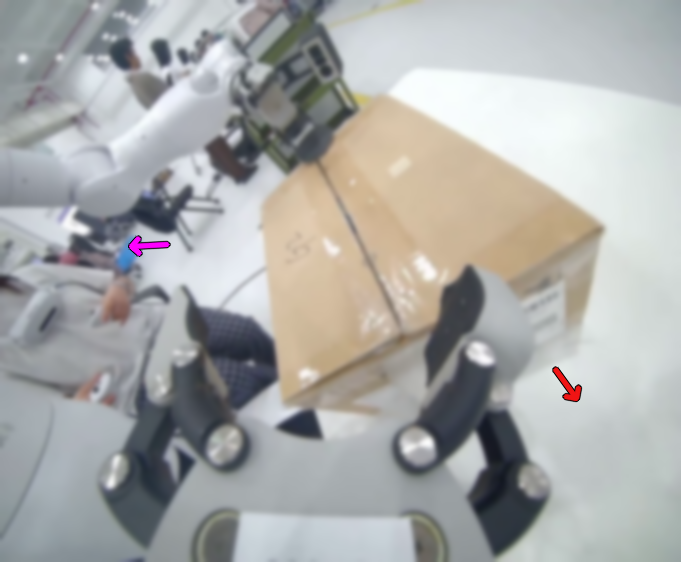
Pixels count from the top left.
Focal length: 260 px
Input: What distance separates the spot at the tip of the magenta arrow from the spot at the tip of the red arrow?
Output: approx. 200.9 inches
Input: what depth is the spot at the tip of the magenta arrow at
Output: approx. 157.7 inches
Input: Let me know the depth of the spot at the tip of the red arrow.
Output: approx. 7.9 inches
